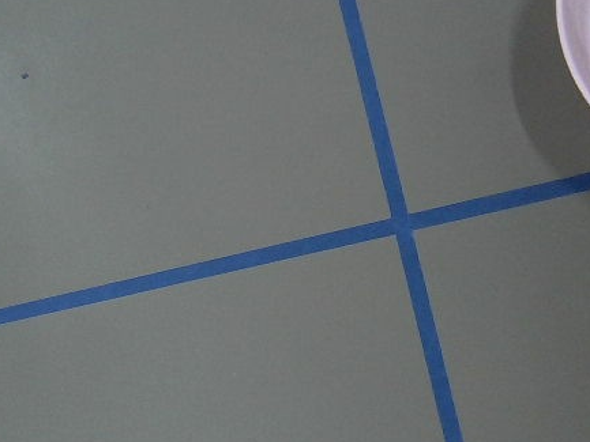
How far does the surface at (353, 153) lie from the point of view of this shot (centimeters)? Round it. About 39 centimeters.
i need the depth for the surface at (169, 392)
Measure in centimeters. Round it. About 39 centimeters.
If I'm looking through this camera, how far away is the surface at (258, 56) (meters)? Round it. About 0.40 meters.
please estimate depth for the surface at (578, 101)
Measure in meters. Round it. About 0.38 meters.
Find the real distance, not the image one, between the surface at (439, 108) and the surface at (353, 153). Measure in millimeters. About 57 millimeters.
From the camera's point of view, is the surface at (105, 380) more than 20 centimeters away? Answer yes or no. Yes.
